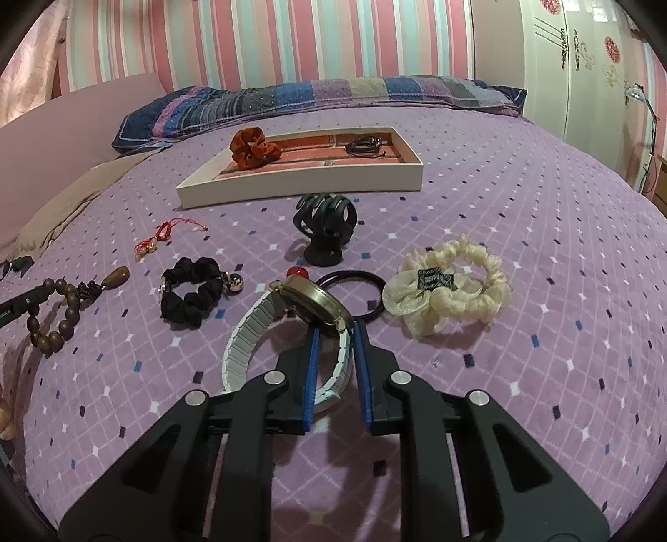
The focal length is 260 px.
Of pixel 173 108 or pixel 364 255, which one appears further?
pixel 173 108

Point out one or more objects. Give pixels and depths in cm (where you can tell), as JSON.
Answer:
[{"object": "orange scrunchie", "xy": [252, 148], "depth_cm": 39.5}, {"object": "black scrunchie", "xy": [191, 294], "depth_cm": 16.1}, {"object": "wardrobe", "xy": [583, 63]}, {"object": "patterned pillow", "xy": [291, 100], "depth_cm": 96.0}, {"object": "dark bracelet", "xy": [364, 146]}, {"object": "black ring", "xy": [377, 281]}]

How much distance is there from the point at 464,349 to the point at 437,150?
1.411 feet

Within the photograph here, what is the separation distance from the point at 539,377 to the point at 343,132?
509 millimetres

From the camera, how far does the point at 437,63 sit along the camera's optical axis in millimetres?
1281

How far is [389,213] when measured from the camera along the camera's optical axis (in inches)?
10.20

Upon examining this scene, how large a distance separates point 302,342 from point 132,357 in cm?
13.5

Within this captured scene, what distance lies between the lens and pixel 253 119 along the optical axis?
97.6 centimetres

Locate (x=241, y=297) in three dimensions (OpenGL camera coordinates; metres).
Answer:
(-0.069, -0.024, -0.185)

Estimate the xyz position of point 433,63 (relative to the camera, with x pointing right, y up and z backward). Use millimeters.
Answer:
(702, 1410, -1283)

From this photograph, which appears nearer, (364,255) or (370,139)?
(364,255)

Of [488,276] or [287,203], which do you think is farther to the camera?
[287,203]

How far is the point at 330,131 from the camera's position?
475 millimetres

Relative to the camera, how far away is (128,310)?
0.585 ft

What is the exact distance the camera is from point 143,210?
35.9cm

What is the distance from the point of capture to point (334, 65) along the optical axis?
1340 millimetres

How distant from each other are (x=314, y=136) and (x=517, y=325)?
0.487m

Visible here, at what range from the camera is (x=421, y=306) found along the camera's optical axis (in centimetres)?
14.8
